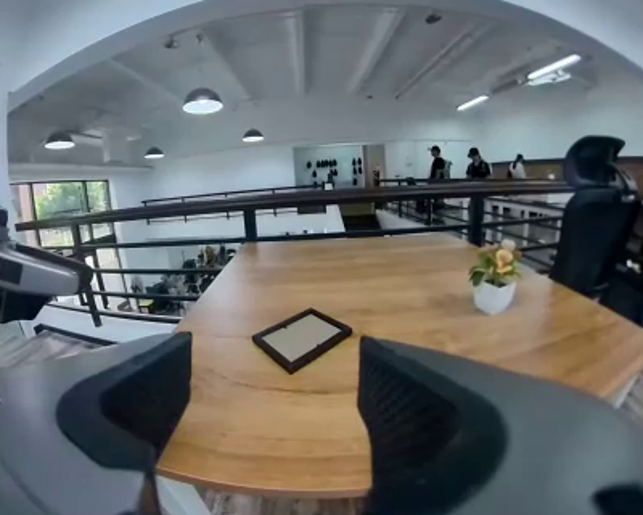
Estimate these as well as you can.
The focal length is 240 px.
### Distance of the surface at (370, 63) from the lens?
A: 23.0 feet
B: 41.7 feet
C: 12.7 feet
C

### Distance of the surface at (275, 348) from the lens?
A: 2.6 feet
B: 1.3 feet
B

### Distance of the surface at (428, 26) from the lens?
A: 15.0 feet
B: 9.1 feet
B

### Distance of the surface at (288, 41) from the lens?
A: 3.8 feet
B: 10.0 feet
C: 6.2 feet
B

### Distance of the surface at (462, 227) from the lens?
A: 4.2 feet
B: 1.6 feet
C: 2.6 feet
A

